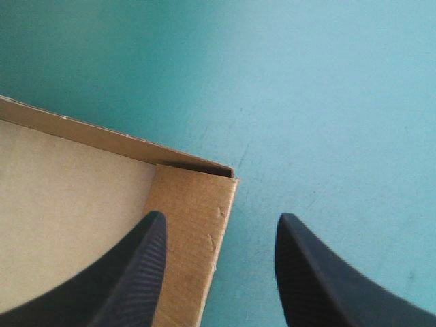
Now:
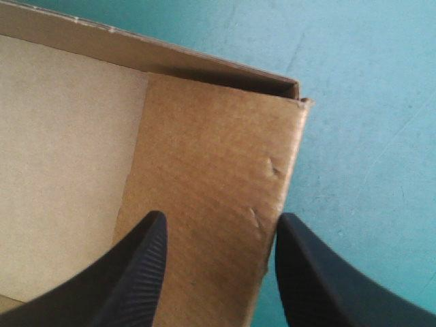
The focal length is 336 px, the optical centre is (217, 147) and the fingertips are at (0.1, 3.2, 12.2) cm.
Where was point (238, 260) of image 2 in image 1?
[200, 265]
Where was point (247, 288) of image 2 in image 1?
[204, 279]
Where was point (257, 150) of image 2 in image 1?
[213, 203]
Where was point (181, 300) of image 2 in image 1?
[166, 299]
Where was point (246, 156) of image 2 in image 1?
[208, 207]
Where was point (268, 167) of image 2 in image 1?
[218, 212]
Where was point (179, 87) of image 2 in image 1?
[174, 172]
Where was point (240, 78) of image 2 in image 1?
[206, 167]
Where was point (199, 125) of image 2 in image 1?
[184, 193]
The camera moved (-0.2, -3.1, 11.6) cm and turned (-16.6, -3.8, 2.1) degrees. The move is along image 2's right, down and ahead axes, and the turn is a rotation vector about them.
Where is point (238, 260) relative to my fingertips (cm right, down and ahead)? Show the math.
Same point in image 1: (200, 265)
Lens distortion: small
With the camera's turn undone = (200, 265) rotated by (16.6, 3.8, -2.1) degrees = (225, 163)
Shift in y = 163 - 260 = -97 px
Pixels from centre = 163 - 147 = 16 px
Depth = (focal length × move down - pixels from centre × move ahead) / shift = (336 × (-3.1) - 16 × 11.6) / (-97) = (-1041.6 - 185.6) / (-97) = -1227.2 / (-97) = 12.7 cm
Right of the camera = (x - centre x) × depth / focal length = (238 - 217) × 12.7 / 336 = 0.8 cm
Down from the camera = (y - centre y) × depth / focal length = (260 - 147) × 12.7 / 336 = 4.3 cm
From the fingertips = (right, down, depth) - fingertips = (0.8, 4.3, 12.7) - (0.1, 3.2, 12.2) = (0.7, 1.1, 0.5) cm
Would the fingertips close on that exact spot? maybe
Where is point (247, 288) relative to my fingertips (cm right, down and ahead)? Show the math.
Same point in image 1: (204, 279)
Lens distortion: small
With the camera's turn undone = (204, 279) rotated by (16.6, 3.8, -2.1) degrees = (229, 175)
Shift in y = 175 - 288 = -113 px
Pixels from centre = 175 - 147 = 28 px
Depth = (focal length × move down - pixels from centre × move ahead) / shift = (336 × (-3.1) - 28 × 11.6) / (-113) = (-1041.6 - 324.8) / (-113) = -1366.4 / (-113) = 12.1 cm
Right of the camera = (x - centre x) × depth / focal length = (247 - 217) × 12.1 / 336 = 1.1 cm
Down from the camera = (y - centre y) × depth / focal length = (288 - 147) × 12.1 / 336 = 5.1 cm
From the fingertips = (right, down, depth) - fingertips = (1.1, 5.1, 12.1) - (0.1, 3.2, 12.2) = (1.0, 1.9, -0.1) cm
Would the fingertips close on that exact spot? maybe
